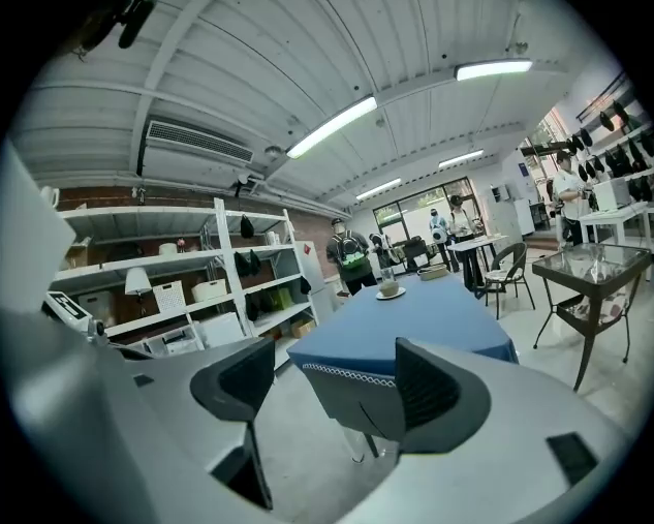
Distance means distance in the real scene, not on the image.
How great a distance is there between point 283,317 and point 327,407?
152.8cm

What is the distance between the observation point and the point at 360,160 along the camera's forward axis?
2863 millimetres

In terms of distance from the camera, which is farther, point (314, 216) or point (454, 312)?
point (314, 216)

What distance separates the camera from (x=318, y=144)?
2.171 m

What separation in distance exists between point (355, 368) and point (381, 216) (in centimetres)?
544.5

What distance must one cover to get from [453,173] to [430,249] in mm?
2647

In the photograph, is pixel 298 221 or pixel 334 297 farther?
pixel 298 221

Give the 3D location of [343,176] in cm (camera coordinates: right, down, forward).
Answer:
(37.9, -200.1, 335.5)

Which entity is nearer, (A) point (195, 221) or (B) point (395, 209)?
(A) point (195, 221)

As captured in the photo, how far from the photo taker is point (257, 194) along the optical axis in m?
2.388

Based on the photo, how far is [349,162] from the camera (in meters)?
2.884

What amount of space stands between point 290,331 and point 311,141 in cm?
264.9

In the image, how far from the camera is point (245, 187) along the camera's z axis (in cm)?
228.5

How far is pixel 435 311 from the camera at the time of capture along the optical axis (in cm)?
44.2

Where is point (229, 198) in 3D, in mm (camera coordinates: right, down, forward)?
(-1568, -1015, 2192)

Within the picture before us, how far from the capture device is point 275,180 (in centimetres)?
282.1

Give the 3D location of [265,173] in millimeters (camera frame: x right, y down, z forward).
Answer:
(-1063, -1517, 2362)

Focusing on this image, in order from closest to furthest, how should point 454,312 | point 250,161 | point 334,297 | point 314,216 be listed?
1. point 454,312
2. point 250,161
3. point 334,297
4. point 314,216

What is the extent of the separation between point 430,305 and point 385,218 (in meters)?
5.138

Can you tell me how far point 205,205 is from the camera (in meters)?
1.831

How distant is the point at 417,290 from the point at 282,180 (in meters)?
3.152

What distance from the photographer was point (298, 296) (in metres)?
2.336

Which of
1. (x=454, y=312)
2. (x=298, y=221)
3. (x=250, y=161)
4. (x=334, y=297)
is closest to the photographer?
(x=454, y=312)
